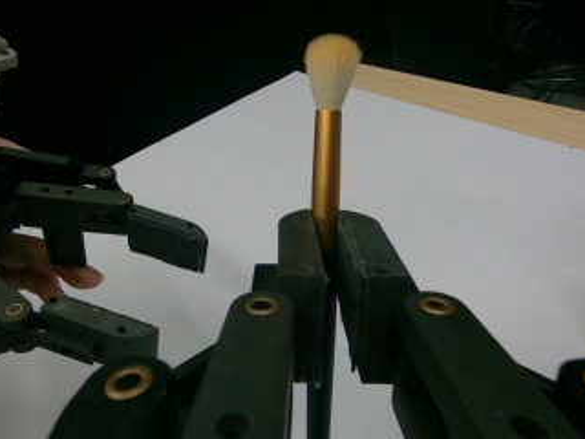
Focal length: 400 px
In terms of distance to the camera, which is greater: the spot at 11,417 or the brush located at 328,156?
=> The spot at 11,417.
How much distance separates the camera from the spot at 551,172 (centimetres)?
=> Approximately 33.9 centimetres.
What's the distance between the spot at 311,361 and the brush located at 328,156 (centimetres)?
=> Approximately 4.7 centimetres.
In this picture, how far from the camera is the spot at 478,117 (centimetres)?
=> Approximately 46.0 centimetres.
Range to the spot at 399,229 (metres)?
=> Approximately 0.326 metres.
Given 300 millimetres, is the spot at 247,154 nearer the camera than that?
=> No.
